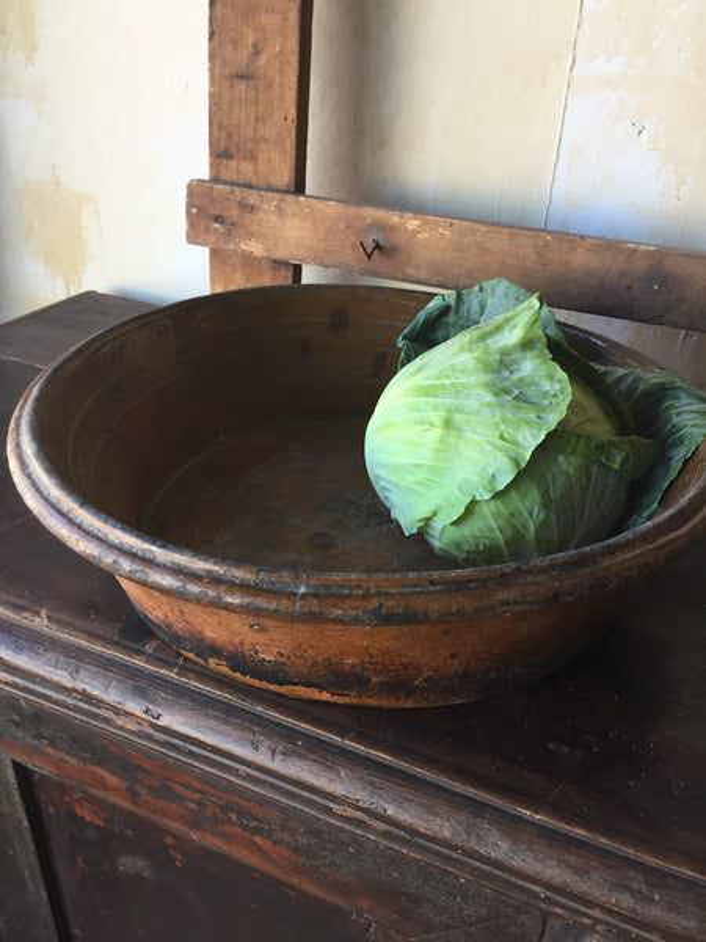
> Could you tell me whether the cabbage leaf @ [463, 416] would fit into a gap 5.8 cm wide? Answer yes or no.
No.
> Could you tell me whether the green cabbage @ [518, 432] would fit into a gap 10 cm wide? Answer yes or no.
No.
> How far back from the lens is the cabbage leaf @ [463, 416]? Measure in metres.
The camera is 0.842 m from the cabbage leaf @ [463, 416].
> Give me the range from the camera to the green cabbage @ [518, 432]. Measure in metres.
It's 0.818 m away.
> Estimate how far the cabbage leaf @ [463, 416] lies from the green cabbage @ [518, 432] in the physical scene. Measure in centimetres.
Straight line: 4.6 cm.
